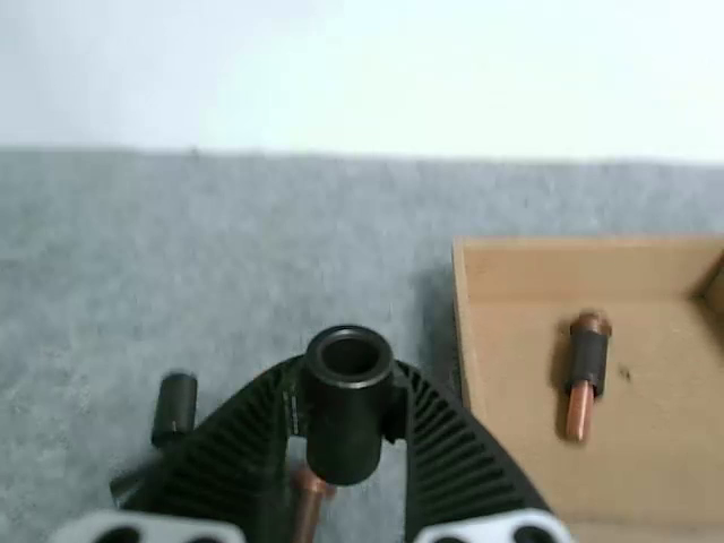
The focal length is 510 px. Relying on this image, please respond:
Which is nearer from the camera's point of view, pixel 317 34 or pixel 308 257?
pixel 308 257

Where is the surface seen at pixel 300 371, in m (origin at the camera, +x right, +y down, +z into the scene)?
(-0.017, 0.022, 0.114)

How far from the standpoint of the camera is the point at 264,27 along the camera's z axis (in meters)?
0.406

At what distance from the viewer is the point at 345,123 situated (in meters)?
0.446

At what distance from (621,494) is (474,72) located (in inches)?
12.52

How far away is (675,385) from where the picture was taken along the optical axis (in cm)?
24.8

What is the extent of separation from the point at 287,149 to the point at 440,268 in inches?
8.50

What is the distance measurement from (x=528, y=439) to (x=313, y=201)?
0.246m

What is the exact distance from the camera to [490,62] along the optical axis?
1.308 ft

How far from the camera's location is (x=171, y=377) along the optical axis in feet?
0.820

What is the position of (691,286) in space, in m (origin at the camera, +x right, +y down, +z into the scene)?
(0.180, 0.008, 0.291)

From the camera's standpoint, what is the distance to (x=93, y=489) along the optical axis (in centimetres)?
22.1

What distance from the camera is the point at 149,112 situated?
467mm

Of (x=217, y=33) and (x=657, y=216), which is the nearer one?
(x=657, y=216)

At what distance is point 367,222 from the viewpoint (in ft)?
1.231

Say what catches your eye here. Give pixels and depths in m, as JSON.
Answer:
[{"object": "sleeve", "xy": [347, 398], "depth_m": 0.106}]

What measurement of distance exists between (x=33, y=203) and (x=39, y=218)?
1.23 inches

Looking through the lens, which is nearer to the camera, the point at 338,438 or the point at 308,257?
the point at 338,438
